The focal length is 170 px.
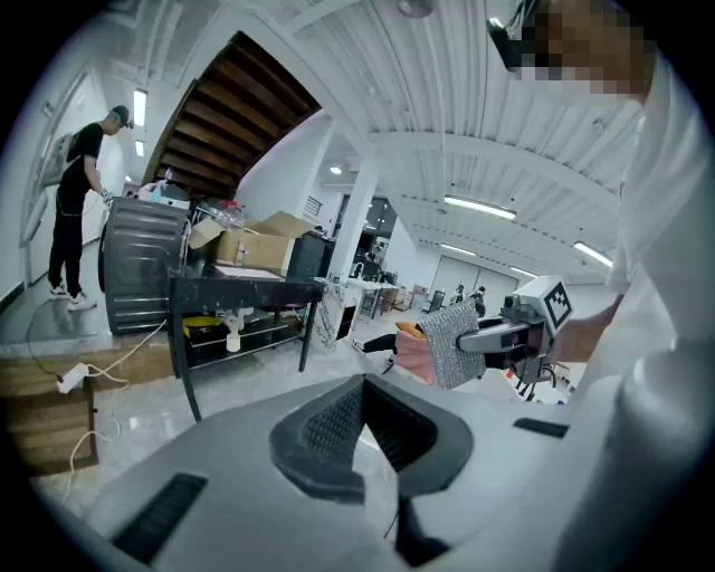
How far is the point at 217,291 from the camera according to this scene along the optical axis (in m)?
0.62

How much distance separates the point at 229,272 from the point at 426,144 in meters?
2.39

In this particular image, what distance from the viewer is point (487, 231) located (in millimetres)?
3544

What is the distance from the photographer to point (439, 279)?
5.54 metres

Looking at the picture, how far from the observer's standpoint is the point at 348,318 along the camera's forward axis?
6.528 feet

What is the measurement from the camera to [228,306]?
0.69 metres

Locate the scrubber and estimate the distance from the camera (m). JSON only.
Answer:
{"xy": [450, 343], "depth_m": 0.216}

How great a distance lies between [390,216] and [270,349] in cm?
489.6

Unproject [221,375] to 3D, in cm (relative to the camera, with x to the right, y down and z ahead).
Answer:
(-110.2, 70.2, 103.1)

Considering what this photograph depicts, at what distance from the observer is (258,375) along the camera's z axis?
1213mm

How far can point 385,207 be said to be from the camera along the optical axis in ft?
16.61

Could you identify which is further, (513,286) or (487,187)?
(513,286)

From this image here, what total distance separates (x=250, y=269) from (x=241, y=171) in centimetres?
206.2

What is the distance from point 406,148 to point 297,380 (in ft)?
9.58

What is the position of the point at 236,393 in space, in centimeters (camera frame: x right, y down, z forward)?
(-90.7, 77.7, 95.2)

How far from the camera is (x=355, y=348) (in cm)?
226.0

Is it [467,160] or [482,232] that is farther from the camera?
[482,232]

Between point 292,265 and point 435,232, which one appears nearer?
point 292,265
